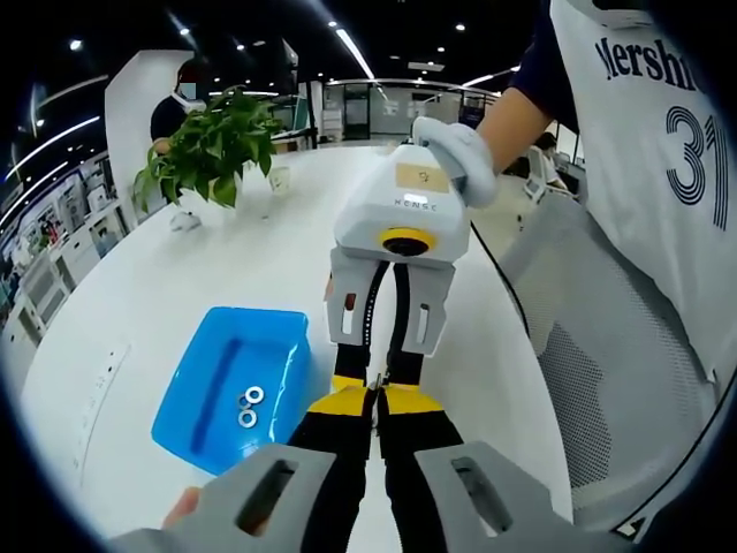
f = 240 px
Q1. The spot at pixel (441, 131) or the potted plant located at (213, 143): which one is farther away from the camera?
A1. Looks like the potted plant located at (213, 143).

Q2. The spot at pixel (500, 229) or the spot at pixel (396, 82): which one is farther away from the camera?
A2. Looks like the spot at pixel (396, 82).

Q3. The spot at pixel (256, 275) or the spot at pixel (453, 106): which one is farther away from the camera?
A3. Looks like the spot at pixel (453, 106).

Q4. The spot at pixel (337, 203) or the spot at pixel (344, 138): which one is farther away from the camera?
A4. Looks like the spot at pixel (344, 138).

